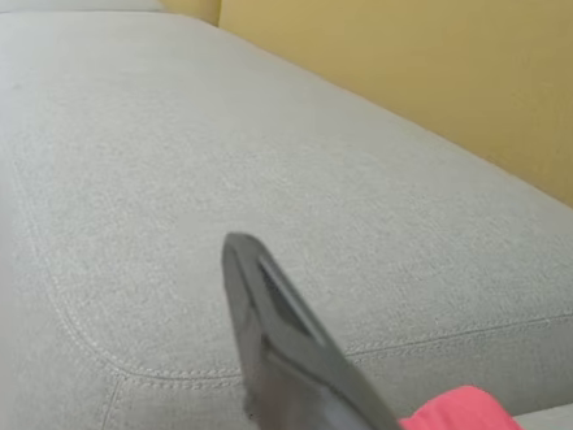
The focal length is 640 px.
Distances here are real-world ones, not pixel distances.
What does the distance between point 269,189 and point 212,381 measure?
0.224 meters

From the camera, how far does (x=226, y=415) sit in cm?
40.7

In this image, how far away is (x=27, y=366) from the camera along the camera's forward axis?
443mm

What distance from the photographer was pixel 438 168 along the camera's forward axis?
720 mm

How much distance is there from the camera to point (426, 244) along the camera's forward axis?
565 mm

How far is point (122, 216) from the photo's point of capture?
522mm

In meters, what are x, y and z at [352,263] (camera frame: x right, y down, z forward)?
(0.047, 0.036, 0.519)

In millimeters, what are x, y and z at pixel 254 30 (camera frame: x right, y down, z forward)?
(-67, -377, 1328)

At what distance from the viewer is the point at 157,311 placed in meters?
0.432

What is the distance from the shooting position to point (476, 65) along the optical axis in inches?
34.34

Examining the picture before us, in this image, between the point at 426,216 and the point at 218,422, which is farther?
the point at 426,216

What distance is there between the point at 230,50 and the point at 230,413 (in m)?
0.778

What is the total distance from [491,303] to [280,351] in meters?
0.476

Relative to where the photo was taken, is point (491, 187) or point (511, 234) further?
point (491, 187)

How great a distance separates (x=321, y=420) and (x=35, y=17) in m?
1.215

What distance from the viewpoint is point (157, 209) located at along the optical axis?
531mm

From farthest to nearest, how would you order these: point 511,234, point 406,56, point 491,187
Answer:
1. point 406,56
2. point 491,187
3. point 511,234

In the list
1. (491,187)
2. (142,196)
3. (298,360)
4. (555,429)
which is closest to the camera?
(298,360)

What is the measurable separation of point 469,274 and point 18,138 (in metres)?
0.464

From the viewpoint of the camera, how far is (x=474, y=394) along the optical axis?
1.290 feet

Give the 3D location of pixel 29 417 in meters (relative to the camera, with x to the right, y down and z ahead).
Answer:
(-0.180, 0.148, 0.428)

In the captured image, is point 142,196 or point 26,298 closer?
point 26,298

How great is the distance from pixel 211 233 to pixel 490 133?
0.467 metres
